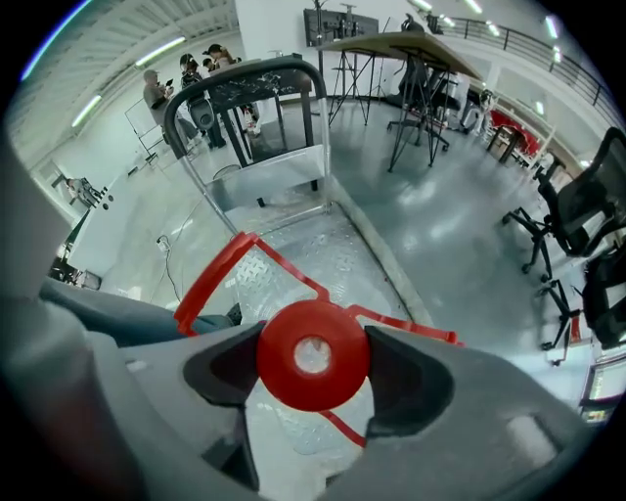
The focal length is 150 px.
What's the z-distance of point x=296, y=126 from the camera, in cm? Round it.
115 centimeters

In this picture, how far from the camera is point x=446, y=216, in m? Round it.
0.60 meters

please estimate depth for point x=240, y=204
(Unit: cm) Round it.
56 centimeters

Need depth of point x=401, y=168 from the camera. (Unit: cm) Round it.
81 centimeters

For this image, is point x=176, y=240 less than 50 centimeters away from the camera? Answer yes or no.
no

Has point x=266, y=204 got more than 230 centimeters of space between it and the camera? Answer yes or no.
no

